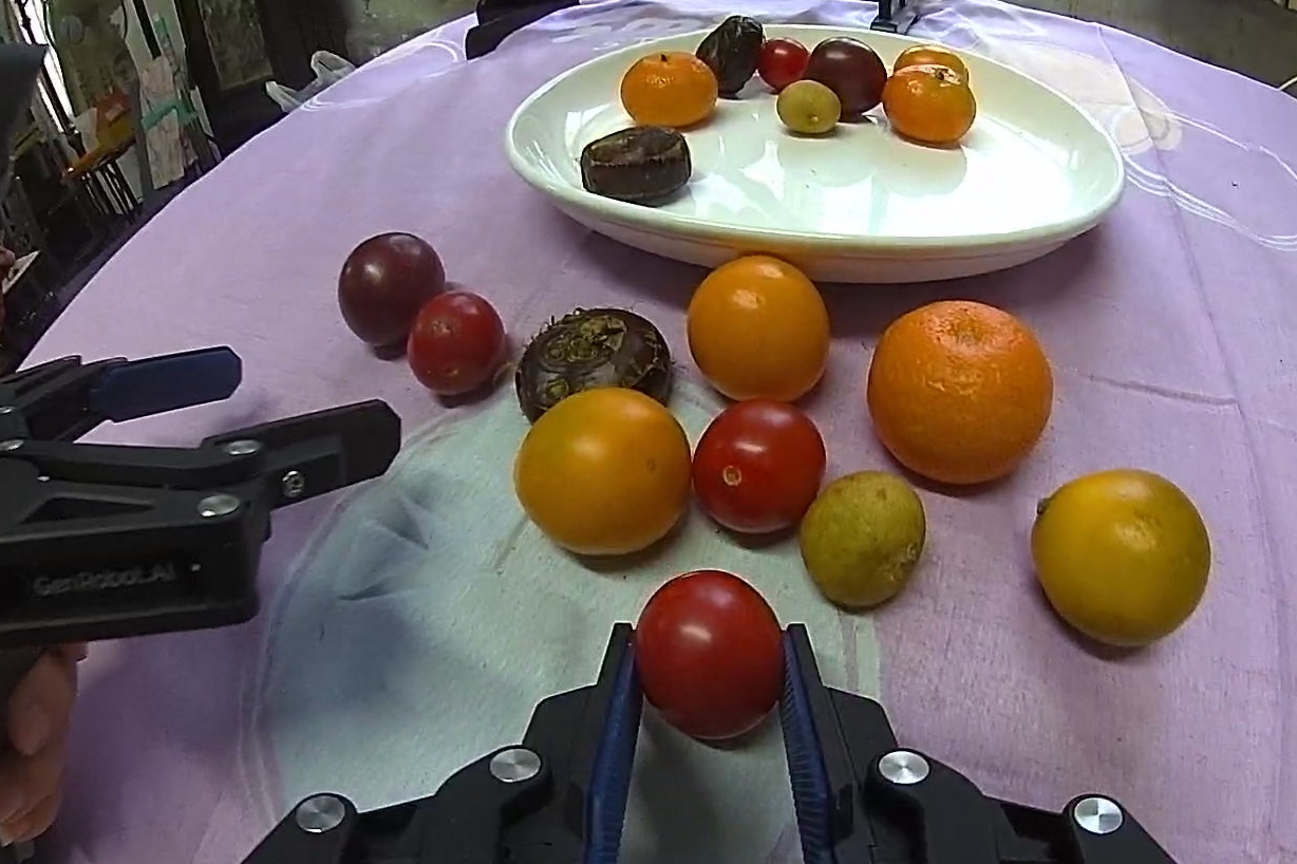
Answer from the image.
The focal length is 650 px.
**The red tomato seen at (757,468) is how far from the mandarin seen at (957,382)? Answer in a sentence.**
The direct distance between the mandarin seen at (957,382) and the red tomato seen at (757,468) works out to 4.8 cm.

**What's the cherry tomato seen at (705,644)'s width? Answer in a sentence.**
The span of the cherry tomato seen at (705,644) from edge to edge is 2.5 cm.

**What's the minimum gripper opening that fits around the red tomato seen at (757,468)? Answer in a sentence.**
The true width of the red tomato seen at (757,468) is 2.8 cm.

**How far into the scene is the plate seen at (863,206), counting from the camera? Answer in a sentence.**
The depth at the plate seen at (863,206) is 22.3 cm.

